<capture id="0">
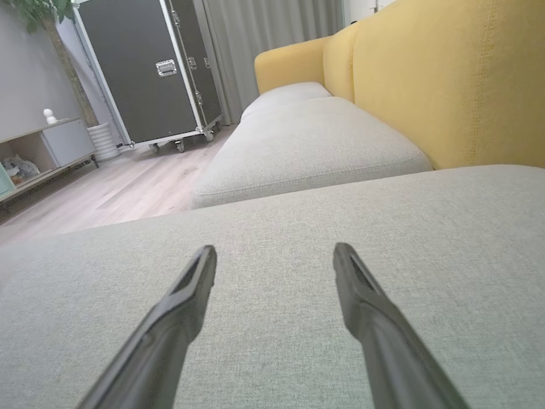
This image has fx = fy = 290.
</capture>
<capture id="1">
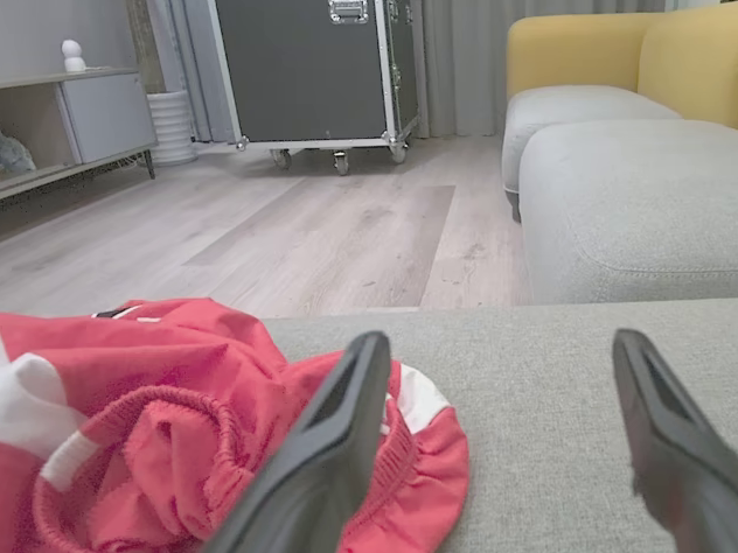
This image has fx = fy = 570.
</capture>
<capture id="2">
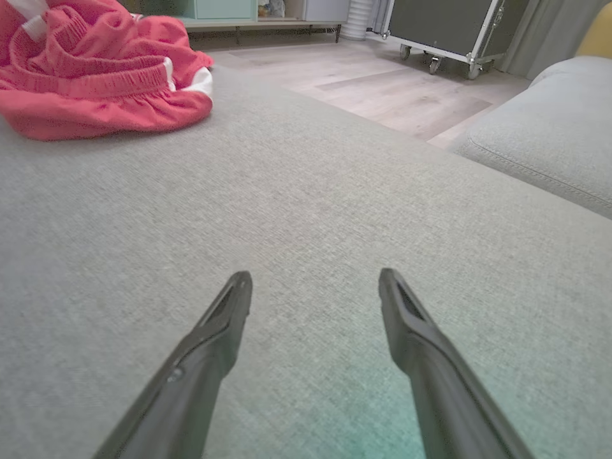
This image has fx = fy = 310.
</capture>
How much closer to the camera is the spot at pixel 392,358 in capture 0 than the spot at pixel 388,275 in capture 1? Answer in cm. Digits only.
151.1
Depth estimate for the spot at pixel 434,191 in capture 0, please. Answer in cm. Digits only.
37.5
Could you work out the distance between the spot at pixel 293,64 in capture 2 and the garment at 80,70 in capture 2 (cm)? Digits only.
204.9
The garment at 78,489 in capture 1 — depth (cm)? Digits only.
23.3
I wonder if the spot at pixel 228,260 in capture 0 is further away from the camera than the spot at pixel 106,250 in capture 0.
Nope.
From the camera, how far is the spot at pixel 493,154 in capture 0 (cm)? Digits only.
54.7
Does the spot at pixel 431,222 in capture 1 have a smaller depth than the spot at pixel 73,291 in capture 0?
Nope.
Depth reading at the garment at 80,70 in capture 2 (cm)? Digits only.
25.3
